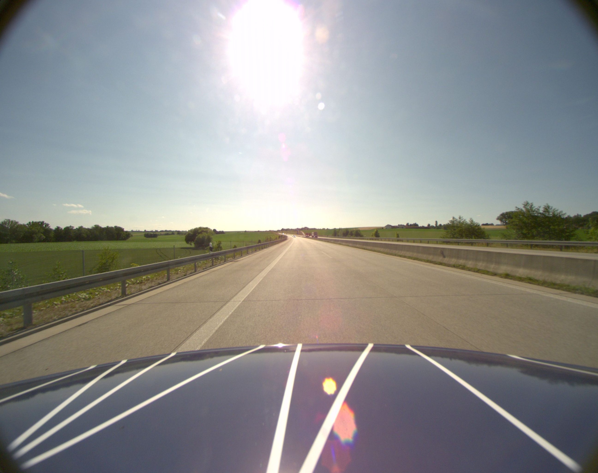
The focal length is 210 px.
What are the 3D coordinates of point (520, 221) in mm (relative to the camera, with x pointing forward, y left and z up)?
(22862, -23950, 1853)

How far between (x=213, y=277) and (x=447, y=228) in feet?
124

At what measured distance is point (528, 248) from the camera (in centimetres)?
1869

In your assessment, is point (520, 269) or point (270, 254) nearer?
point (520, 269)

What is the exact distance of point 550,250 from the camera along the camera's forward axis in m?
17.0

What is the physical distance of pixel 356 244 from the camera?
25.6 metres

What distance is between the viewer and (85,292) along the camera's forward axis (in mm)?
4765

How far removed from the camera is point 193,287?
7.30m

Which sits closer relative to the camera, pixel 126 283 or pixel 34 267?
pixel 126 283

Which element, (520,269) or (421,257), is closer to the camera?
(520,269)

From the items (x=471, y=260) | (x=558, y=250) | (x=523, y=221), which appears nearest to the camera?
(x=471, y=260)

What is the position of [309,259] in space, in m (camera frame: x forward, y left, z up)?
(14.55, -0.62, -1.44)

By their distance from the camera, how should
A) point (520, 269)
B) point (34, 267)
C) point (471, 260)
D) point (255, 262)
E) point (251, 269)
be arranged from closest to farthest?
1. point (520, 269)
2. point (471, 260)
3. point (251, 269)
4. point (255, 262)
5. point (34, 267)

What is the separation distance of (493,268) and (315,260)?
8592 mm

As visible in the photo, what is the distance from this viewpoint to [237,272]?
33.5ft

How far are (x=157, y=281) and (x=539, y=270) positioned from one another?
41.6 ft

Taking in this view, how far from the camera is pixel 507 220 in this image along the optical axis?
24.4m

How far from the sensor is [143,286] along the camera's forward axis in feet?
25.3

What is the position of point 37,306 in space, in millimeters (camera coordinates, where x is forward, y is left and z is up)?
(3866, 4844, -1250)

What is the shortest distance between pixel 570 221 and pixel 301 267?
94.0 feet

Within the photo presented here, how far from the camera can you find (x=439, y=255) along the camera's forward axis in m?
10.4

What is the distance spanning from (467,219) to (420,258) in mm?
26201

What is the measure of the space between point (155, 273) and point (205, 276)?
2500mm
